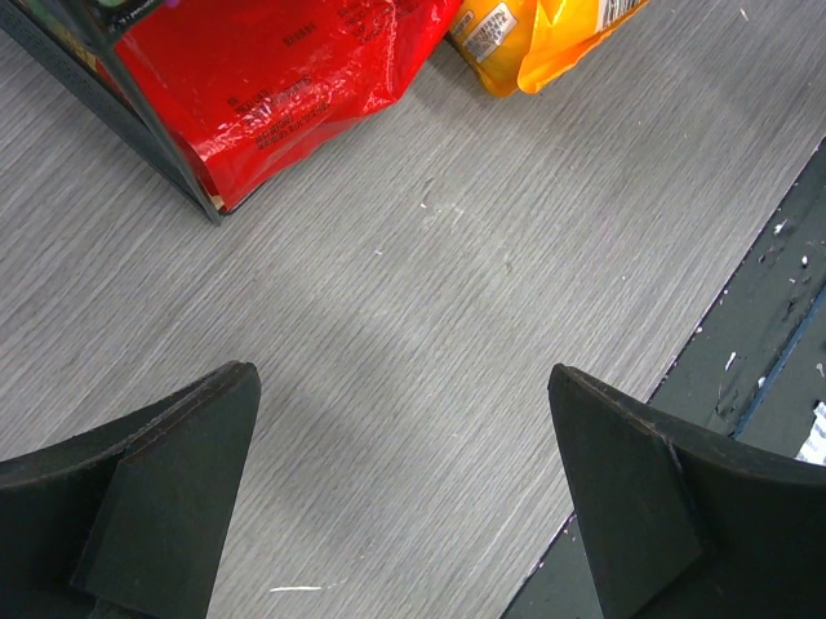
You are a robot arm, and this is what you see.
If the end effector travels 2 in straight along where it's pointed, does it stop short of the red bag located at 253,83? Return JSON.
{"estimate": true}
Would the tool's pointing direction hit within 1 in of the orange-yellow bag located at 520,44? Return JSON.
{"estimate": false}
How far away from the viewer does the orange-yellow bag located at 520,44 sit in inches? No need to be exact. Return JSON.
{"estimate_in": 9}
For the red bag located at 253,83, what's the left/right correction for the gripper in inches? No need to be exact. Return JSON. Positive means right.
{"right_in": -2}
